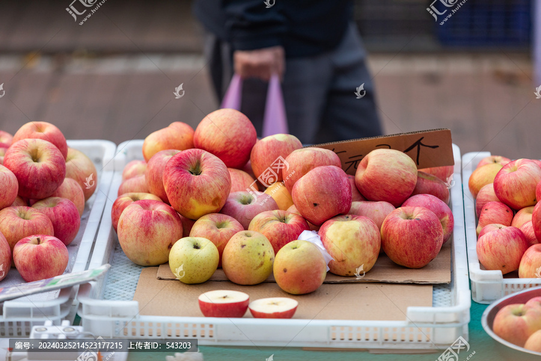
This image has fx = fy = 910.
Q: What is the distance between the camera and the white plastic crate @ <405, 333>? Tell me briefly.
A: The white plastic crate @ <405, 333> lies at roughly 1.25m from the camera.
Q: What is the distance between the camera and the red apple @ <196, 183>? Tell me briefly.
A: The red apple @ <196, 183> lies at roughly 1.40m from the camera.
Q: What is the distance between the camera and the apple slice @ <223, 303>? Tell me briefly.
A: The apple slice @ <223, 303> lies at roughly 1.27m from the camera.
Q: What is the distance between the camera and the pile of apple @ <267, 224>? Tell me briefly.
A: The pile of apple @ <267, 224> lies at roughly 1.40m from the camera.
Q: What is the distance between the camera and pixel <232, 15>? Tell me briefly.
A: Pixel <232, 15> lies at roughly 2.05m from the camera.
